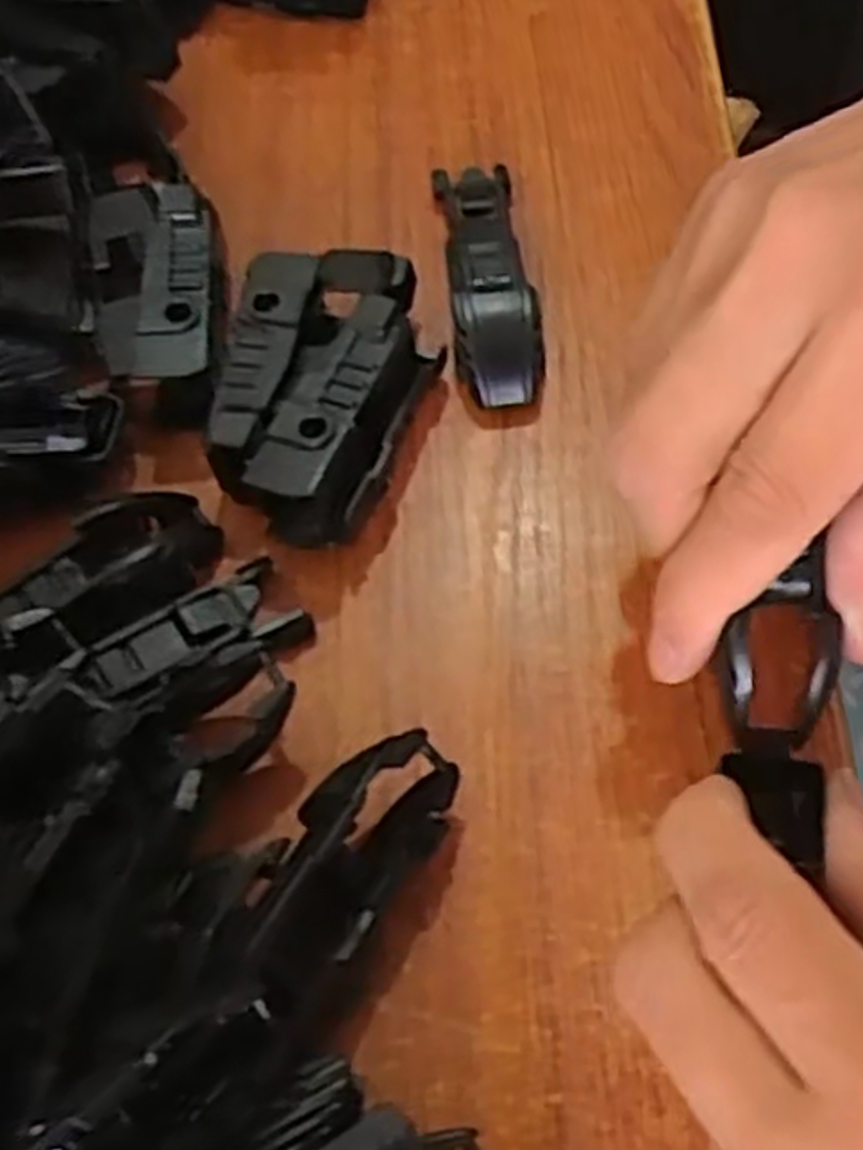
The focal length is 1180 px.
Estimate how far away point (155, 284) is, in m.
0.258
